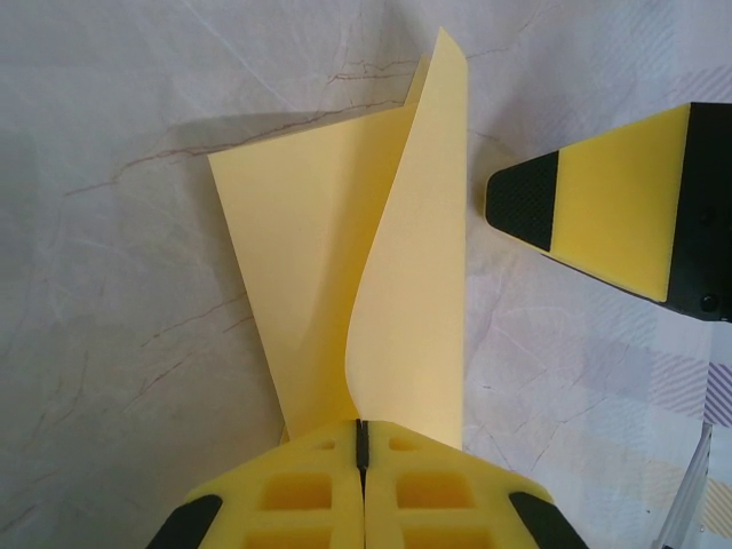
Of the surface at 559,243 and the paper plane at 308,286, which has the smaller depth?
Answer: It's the paper plane at 308,286.
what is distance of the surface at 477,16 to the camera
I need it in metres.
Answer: Close to 0.124 metres.
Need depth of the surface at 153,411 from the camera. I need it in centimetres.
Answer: Looks like 7.5 centimetres.
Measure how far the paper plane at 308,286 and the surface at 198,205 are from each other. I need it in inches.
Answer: Looks like 1.0 inches.
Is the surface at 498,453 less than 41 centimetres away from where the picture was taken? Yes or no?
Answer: yes
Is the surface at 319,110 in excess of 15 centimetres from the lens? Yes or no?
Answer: no
